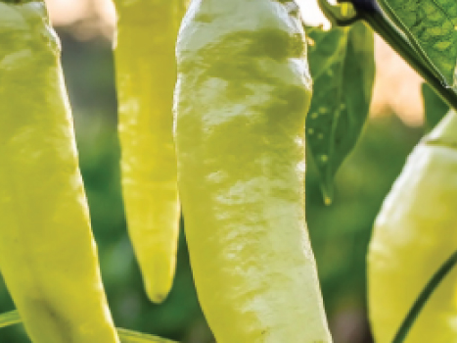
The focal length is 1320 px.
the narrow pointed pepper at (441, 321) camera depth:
0.456 meters
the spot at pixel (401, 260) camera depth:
0.450 meters
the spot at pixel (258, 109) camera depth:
0.307 meters
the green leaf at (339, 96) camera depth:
0.457 meters
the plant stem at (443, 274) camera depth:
0.430 meters
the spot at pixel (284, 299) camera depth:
0.305 meters
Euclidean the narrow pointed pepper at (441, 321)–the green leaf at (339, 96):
0.085 meters
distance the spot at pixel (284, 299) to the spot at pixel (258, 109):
0.044 meters
